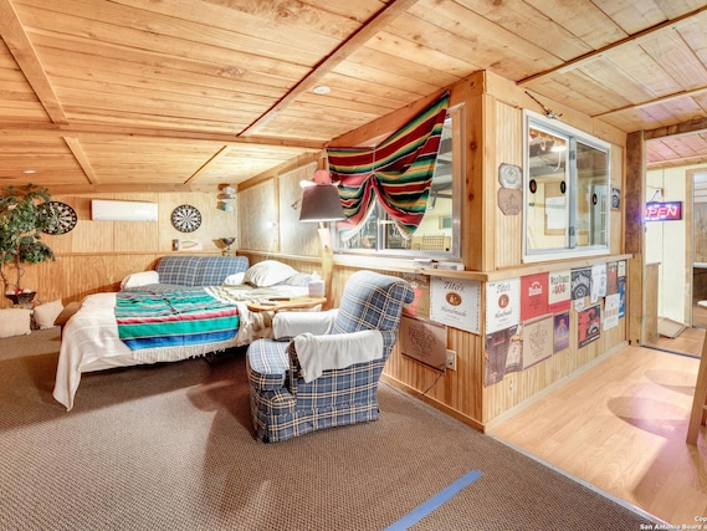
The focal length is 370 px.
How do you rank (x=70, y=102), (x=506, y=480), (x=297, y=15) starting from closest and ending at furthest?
(x=297, y=15)
(x=506, y=480)
(x=70, y=102)

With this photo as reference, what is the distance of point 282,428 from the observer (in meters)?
2.21

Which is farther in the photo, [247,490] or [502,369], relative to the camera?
[502,369]

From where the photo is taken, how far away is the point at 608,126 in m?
3.59

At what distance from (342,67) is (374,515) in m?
2.34

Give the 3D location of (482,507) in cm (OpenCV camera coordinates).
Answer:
(60, 112, 171)

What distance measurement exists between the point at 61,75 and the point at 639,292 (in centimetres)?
520

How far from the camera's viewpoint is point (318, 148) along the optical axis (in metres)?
3.79

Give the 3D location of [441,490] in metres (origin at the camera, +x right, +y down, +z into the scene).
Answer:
(0.43, 1.11, 1.83)

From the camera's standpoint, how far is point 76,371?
2.64m

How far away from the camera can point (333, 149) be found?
3511 mm

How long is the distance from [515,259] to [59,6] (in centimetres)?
276

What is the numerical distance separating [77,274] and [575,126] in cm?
651

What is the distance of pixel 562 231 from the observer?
3.29m

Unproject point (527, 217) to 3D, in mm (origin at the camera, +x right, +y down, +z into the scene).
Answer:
(1262, -353, 2696)

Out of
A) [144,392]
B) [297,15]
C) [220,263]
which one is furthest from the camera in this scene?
[220,263]

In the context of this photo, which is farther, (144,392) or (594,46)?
(144,392)

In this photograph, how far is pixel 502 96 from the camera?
7.95 feet

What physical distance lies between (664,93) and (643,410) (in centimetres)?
234

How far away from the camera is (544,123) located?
2853mm

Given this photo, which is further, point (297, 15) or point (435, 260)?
point (435, 260)

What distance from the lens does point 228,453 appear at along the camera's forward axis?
212 centimetres

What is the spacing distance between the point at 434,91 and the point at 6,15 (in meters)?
2.25
